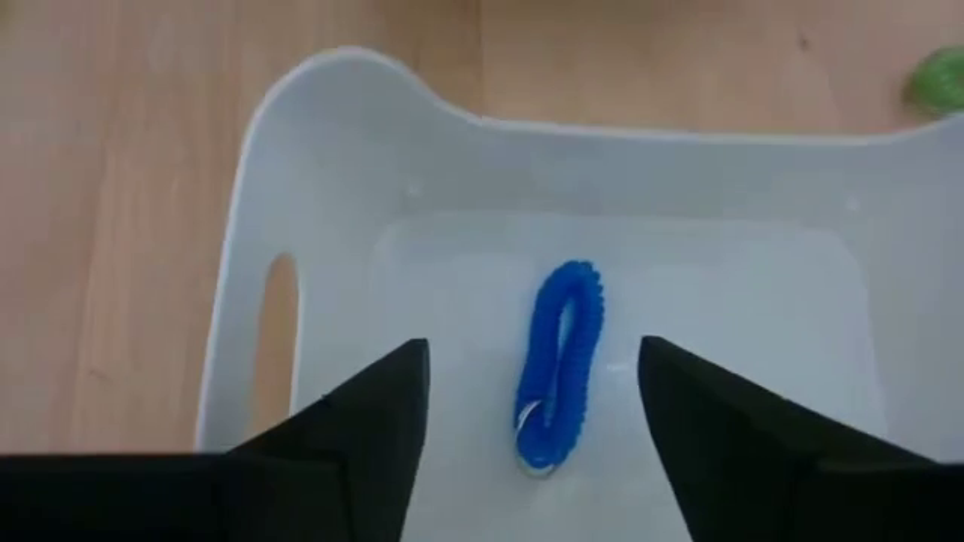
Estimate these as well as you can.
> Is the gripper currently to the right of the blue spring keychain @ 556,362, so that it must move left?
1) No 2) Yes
1)
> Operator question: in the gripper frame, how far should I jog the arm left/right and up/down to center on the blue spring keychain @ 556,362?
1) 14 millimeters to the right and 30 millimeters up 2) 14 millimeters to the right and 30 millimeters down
2)
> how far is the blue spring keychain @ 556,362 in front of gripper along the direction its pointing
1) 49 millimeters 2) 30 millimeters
1)
